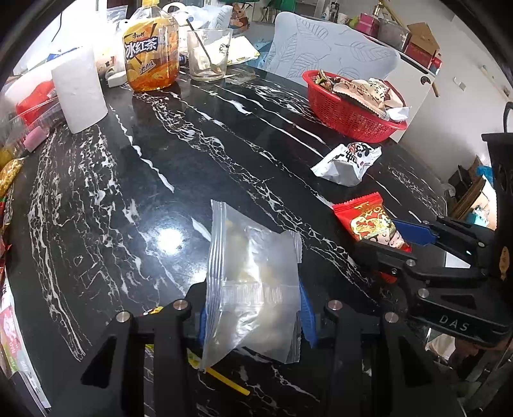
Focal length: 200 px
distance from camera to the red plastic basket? 8 inches.
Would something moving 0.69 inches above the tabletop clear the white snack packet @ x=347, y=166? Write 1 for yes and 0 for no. 0
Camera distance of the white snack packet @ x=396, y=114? 7 inches.
